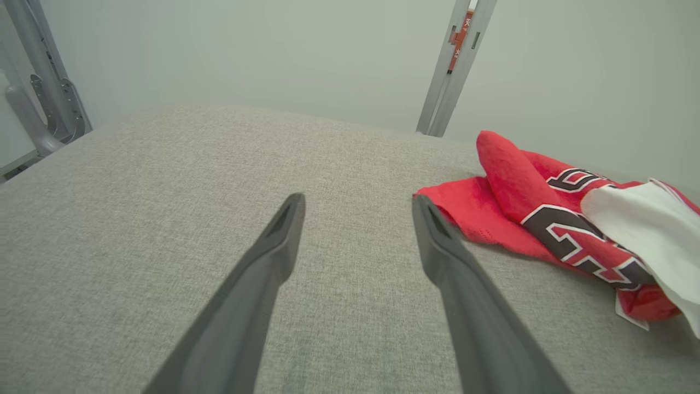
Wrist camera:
Input: How much distance lies between the point at 380,76 and the point at 186,239, point to point? (in centimetres)
Output: ~59.1 cm.
Input: If you measured straight from the point at 422,70 to the point at 419,315 with a ruler, what would you get? (in centimetres)
Output: ~60.7 cm.
Input: How far away from the viewer does the point at 380,76 sit? (in centimetres)
Output: ~65.7 cm.
